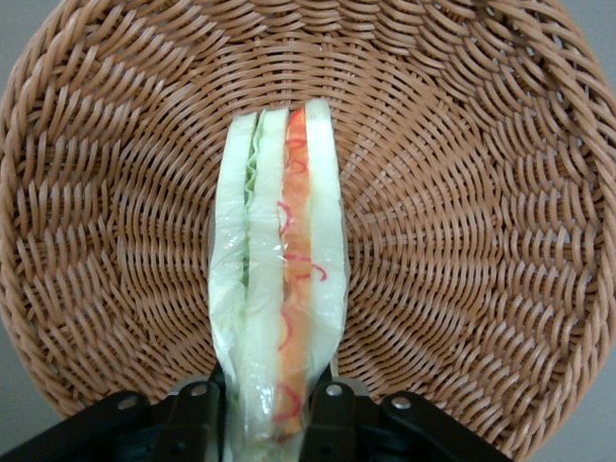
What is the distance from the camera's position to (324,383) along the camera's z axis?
0.122 metres

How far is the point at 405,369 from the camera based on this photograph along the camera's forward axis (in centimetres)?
22.9

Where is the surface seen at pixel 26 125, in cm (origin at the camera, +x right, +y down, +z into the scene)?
(-12.3, -4.6, 17.1)

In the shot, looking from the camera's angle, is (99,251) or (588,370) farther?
(99,251)

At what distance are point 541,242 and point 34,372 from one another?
261 millimetres

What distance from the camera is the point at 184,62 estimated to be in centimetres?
19.8

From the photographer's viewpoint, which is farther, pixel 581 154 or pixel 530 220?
pixel 530 220

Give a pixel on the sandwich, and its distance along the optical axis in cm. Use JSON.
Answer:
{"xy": [281, 290], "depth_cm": 13.1}

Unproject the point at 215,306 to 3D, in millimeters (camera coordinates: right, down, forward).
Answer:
(-31, 25, 131)

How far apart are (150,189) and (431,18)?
0.164 metres

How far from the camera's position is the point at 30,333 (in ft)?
0.626

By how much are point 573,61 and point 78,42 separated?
20.1cm

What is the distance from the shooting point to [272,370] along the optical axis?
121 millimetres

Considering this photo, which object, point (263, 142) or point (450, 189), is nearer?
point (263, 142)

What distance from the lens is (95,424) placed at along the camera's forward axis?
0.100m

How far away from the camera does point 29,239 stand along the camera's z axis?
0.190 meters

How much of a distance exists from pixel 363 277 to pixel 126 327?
0.468 ft

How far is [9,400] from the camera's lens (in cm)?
26.6
